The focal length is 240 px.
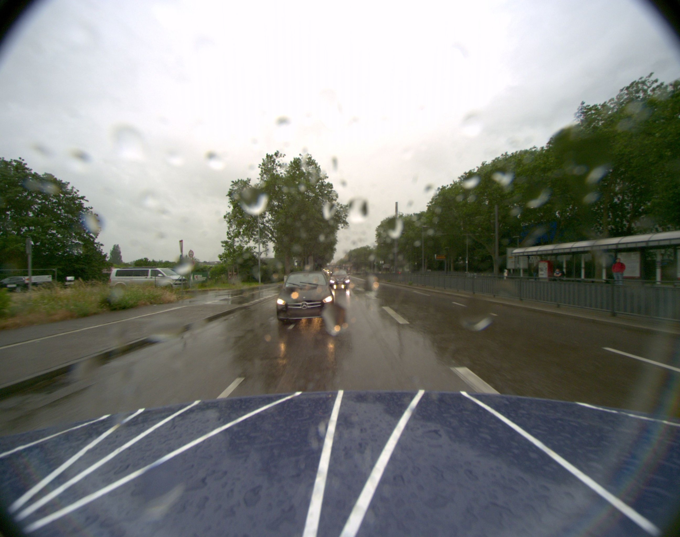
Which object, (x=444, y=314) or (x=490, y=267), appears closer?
(x=444, y=314)

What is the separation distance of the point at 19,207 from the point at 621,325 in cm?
4876

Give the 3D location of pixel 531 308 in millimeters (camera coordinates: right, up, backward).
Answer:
(6675, -1310, -8396)

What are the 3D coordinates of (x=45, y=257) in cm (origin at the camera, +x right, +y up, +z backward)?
(-3605, 168, -2907)

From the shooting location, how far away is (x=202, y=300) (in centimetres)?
1378

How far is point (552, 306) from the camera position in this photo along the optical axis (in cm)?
776

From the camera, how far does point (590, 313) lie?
6.71 metres

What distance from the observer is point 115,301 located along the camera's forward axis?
8691mm

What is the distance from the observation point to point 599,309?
6.40 meters

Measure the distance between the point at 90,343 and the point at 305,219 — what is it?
25806 mm

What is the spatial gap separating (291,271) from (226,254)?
1460 centimetres

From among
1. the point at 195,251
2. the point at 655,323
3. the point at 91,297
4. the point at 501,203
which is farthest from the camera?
the point at 501,203

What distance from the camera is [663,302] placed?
5.24 metres

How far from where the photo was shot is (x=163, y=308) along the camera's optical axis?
10.0m

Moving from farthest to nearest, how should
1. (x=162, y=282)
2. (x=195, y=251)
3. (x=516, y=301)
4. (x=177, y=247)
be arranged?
(x=195, y=251)
(x=162, y=282)
(x=177, y=247)
(x=516, y=301)

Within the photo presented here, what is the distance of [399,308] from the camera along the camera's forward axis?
9774 mm

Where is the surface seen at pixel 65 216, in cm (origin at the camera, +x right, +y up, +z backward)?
(-3677, 729, -3182)

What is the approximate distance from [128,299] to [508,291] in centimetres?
1526

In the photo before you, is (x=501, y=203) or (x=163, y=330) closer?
(x=163, y=330)

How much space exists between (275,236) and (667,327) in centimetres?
3506

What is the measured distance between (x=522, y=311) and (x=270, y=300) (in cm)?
1200

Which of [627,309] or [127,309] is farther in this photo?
[127,309]

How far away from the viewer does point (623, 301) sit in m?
5.97
